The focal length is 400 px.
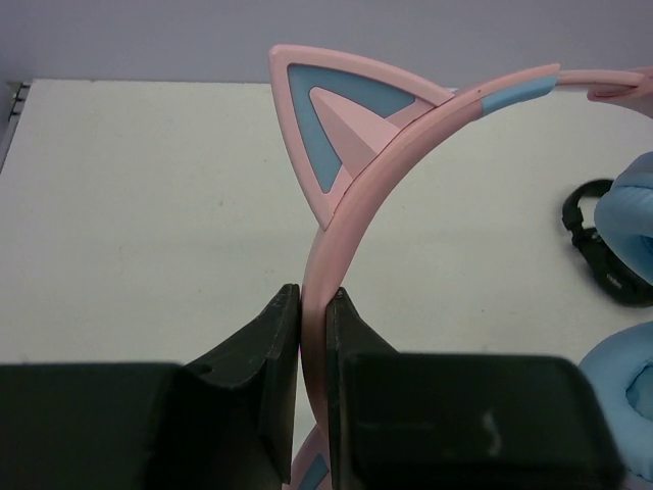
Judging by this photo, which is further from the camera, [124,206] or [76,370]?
[124,206]

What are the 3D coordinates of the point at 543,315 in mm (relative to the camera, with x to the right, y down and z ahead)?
(294, 90, 544)

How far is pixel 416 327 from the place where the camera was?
518 mm

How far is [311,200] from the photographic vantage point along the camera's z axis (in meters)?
0.121

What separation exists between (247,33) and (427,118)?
58.2cm

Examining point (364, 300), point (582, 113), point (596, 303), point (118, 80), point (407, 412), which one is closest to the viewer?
point (407, 412)

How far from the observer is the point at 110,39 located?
0.586m

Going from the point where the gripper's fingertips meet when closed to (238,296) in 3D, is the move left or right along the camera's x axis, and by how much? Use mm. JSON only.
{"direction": "left", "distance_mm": 111}

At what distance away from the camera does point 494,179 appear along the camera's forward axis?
0.643 m

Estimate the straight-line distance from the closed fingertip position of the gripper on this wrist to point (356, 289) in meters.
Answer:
0.387

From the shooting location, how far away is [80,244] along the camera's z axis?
51.7 cm

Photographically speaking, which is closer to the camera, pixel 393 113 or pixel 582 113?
pixel 393 113

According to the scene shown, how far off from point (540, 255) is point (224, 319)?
0.458 metres

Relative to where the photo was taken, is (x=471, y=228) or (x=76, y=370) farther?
(x=471, y=228)

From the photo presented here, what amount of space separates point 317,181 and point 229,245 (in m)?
0.441

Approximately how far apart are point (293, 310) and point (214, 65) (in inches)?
25.09

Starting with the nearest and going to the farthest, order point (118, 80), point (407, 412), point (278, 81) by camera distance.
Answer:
point (407, 412) < point (278, 81) < point (118, 80)

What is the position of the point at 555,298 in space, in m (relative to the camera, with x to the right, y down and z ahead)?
(0.319, 0.068, 0.558)

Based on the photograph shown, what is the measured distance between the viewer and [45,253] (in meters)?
0.507

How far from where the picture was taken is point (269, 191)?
0.586 metres

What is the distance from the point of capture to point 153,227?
0.540m

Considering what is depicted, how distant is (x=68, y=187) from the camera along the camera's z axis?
1.813 ft

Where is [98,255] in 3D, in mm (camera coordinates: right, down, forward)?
(-300, 7, 514)

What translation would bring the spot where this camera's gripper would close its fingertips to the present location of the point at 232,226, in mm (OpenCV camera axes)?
(-129, -50, 405)

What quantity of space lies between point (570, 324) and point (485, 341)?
132 millimetres

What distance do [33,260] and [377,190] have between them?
0.548m

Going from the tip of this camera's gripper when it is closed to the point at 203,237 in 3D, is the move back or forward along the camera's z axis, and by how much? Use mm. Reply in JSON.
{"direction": "forward", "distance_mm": 392}
